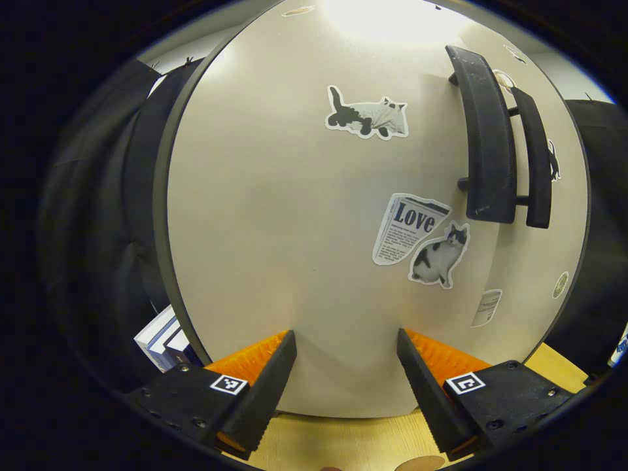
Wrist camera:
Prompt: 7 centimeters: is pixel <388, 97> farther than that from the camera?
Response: Yep

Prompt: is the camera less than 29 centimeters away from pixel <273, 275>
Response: Yep

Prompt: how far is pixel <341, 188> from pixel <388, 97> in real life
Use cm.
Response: About 7.8 centimeters

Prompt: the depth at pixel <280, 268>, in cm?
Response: About 13.0 centimeters

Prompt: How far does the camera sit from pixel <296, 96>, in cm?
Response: About 10.6 centimeters

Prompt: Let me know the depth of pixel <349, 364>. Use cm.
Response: About 14.4 centimeters

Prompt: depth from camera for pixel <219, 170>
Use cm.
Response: About 12.0 centimeters

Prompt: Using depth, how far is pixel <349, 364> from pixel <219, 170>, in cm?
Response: About 19.3 centimeters

